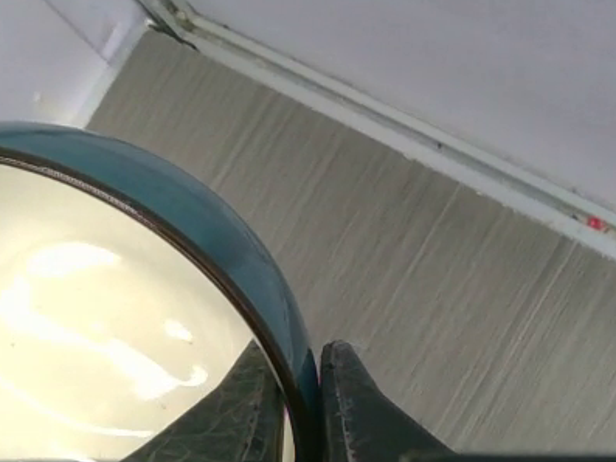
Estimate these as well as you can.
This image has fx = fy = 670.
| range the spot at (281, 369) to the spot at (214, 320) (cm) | 4.6 |
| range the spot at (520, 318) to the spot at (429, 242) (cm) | 8.3 |
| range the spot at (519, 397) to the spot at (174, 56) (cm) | 39.9 |
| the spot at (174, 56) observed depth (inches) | 23.4 |
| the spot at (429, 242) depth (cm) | 48.1 |
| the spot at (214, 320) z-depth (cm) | 15.2 |
